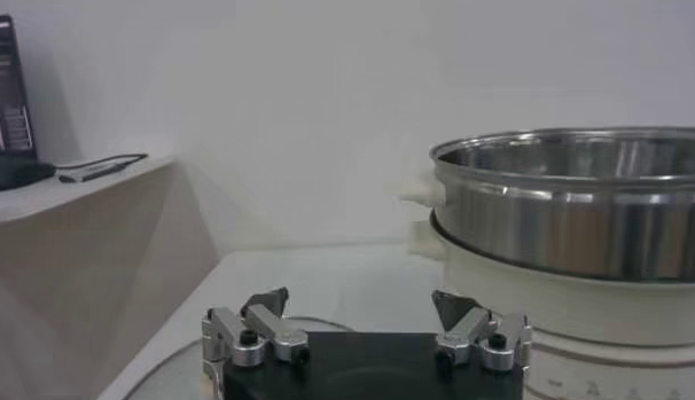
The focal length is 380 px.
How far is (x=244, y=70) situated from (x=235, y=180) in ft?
0.667

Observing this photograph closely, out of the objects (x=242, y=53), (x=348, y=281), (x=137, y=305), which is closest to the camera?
(x=348, y=281)

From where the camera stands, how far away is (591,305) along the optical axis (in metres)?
0.256

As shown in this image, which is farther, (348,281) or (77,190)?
(348,281)

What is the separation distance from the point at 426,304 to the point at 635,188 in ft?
1.114

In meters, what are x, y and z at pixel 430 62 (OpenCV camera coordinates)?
(0.144, -0.238, 0.655)

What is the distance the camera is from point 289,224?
744 millimetres

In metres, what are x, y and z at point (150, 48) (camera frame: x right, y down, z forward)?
(-0.354, -0.272, 0.678)

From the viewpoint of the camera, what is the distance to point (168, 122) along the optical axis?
70.8 cm

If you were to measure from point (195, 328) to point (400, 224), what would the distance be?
0.399 m

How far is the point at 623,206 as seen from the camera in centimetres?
23.3

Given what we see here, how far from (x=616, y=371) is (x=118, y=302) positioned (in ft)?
2.935

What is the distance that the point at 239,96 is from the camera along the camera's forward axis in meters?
0.688

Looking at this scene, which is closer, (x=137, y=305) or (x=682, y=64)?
(x=682, y=64)

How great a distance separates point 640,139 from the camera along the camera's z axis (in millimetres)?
430

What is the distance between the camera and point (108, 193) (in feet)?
2.452

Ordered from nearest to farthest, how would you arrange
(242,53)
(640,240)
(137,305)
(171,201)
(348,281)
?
(640,240) < (348,281) < (242,53) < (171,201) < (137,305)

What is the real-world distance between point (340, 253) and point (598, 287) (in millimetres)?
491

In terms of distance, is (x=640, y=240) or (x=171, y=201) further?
(x=171, y=201)

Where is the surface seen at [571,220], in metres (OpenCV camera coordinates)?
(0.149, 0.014, 0.249)

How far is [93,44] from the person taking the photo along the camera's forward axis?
0.683 meters

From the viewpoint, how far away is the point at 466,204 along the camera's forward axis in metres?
0.313

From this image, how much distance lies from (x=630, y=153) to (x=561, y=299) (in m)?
0.278
